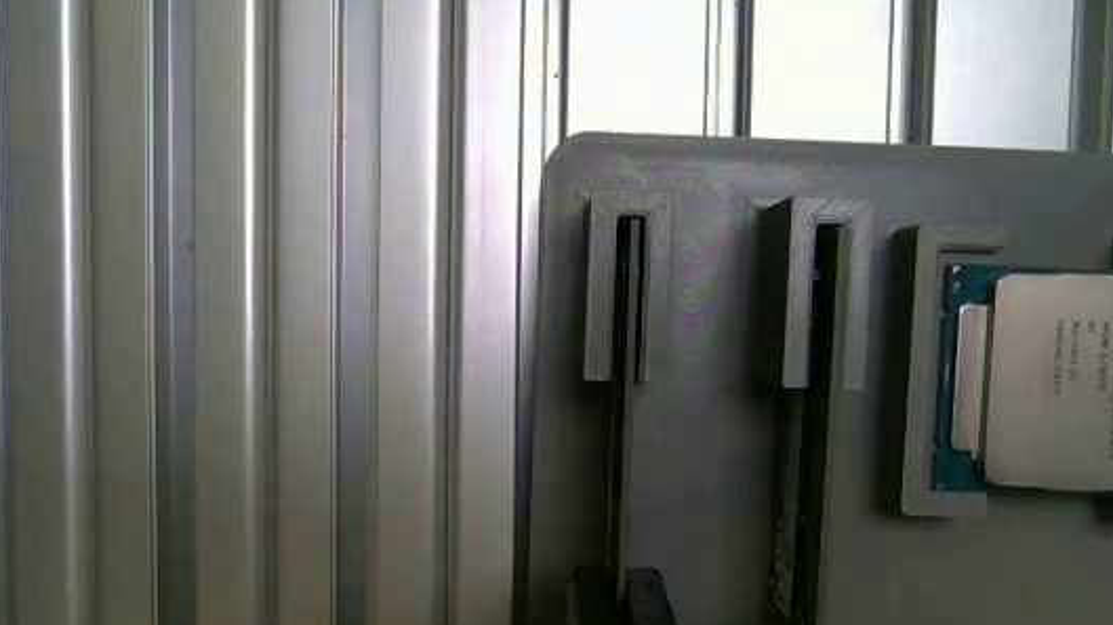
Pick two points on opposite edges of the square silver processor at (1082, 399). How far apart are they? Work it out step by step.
Real size ≈ 4.2 cm
Endpoints: (1077, 491), (1091, 275)
Apparent size = sqrt((1091 - 1077)^2 + (491 - 275)^2) = 216 px
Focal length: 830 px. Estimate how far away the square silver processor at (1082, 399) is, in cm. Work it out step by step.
Distance from the camera = focal length * real size / apparent size = 830 * 4.2 / 216 = 16.1 cm
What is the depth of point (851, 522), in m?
0.174
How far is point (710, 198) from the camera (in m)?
0.171
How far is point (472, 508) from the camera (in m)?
0.181
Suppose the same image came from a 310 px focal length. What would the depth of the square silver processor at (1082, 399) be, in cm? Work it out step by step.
Distance from the camera = focal length * real size / apparent size = 310 * 4.2 / 216 = 6.0 cm
